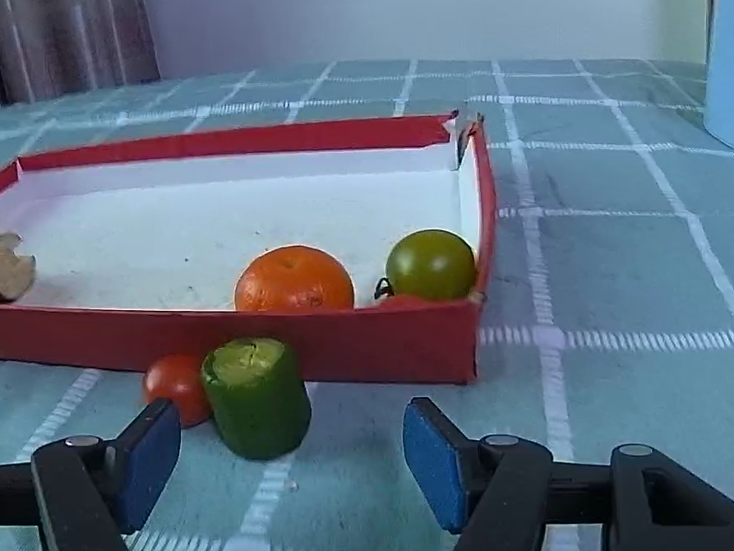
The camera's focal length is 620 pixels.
Were the green tomato at <431, 264> and the green cucumber chunk swapped, would the camera then see the green cucumber chunk to the right or left of the green tomato at <431, 264>? Answer: right
Would pushing the green cucumber chunk to the right, as seen from the camera, move it toward the green tomato at <431, 264>? Answer: yes
